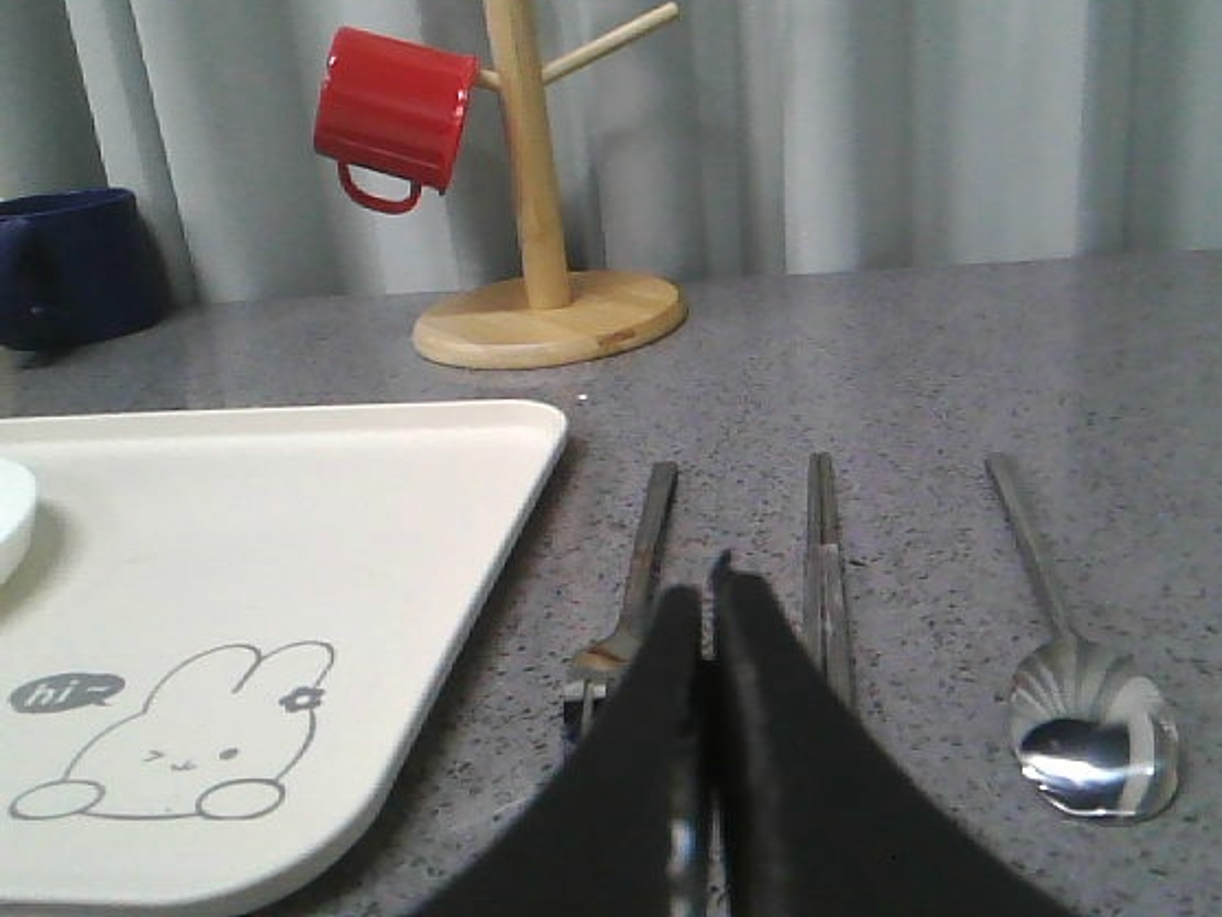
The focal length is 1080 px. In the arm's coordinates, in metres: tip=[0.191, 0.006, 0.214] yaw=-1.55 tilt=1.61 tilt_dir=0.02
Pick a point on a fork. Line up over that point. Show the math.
Fork: at (632, 602)
Where the gripper would land: below the image
Error right in the image ≈ -0.032 m
Error up in the image ≈ 0.183 m
Image right, in the arm's axes = (cos(yaw), sin(yaw)) = (cos(-1.55), sin(-1.55)) = (0.021, -1.000)
Image up, in the arm's axes = (-sin(yaw), cos(yaw)) = (1.000, 0.021)
Move = error right × image right + error up × image up = -0.032 × (0.021, -1.000) + 0.183 × (1.000, 0.021) = (0.182, 0.036) m
Target = tip + move = (0.191, 0.006) + (0.182, 0.036) = (0.373, 0.042) m
Distance to move = √(0.182² + 0.036²) = 0.186 m
Lined up already (within 0.02 m)? 0.186 ≥ 0.02, so no
